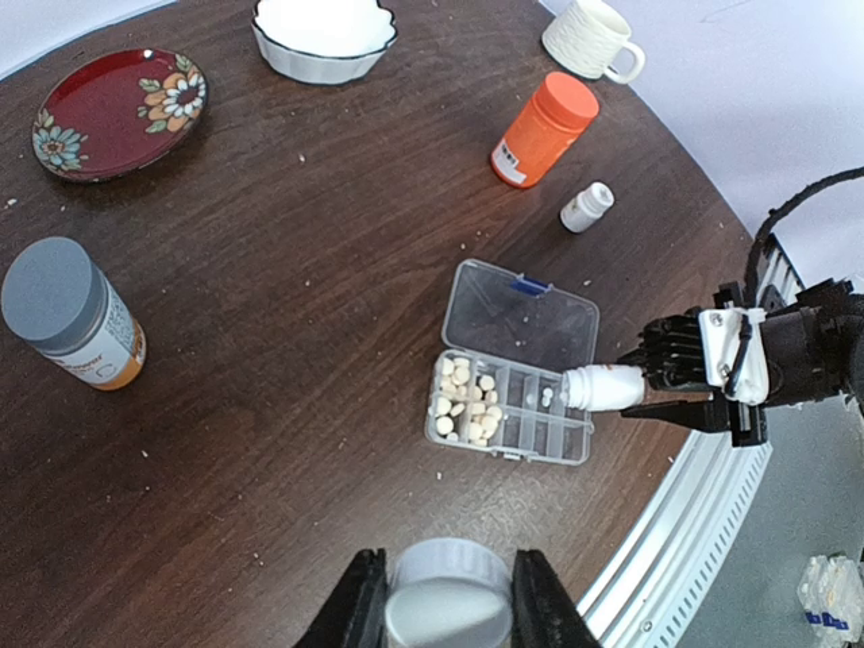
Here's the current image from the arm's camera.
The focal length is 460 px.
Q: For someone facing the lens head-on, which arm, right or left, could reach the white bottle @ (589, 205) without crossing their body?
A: left
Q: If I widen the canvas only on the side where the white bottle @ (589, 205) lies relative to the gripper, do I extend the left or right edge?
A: right
